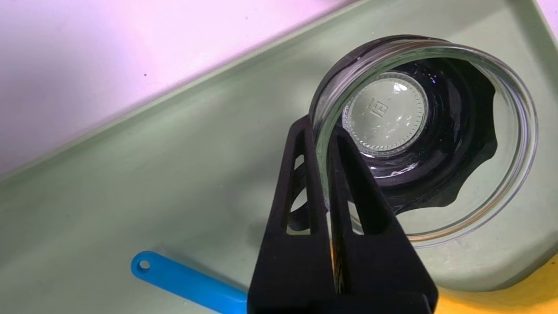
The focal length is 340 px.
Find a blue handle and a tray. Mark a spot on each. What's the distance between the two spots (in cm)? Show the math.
Blue handle: at (155, 269), depth ~ 16.5 cm
Tray: at (157, 186), depth ~ 18.8 cm
Difference in the image plane ~ 3.8 cm
Depth difference = 18.8 - 16.5 = 2.3 cm
Total distance = sqrt(difference in the image plane**2 + depth difference**2) = sqrt(3.8**2 + 2.3**2) = 4.4 cm
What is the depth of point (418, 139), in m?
0.132
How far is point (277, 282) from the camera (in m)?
0.062
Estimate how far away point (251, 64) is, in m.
0.195
